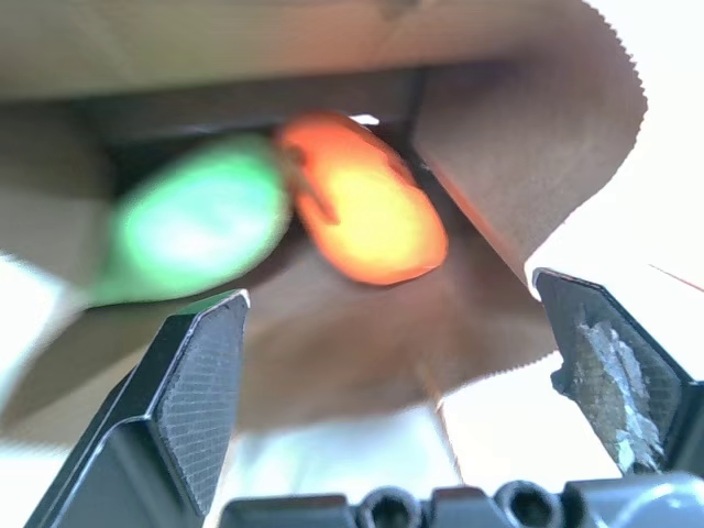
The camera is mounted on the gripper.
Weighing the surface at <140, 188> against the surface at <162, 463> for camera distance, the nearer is the surface at <162, 463>.
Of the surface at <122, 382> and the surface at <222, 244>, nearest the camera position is the surface at <122, 382>.
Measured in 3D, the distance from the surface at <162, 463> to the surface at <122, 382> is 1.4 centimetres.
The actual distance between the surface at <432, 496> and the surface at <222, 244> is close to 12.5 centimetres.
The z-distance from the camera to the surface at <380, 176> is 17.1 centimetres.
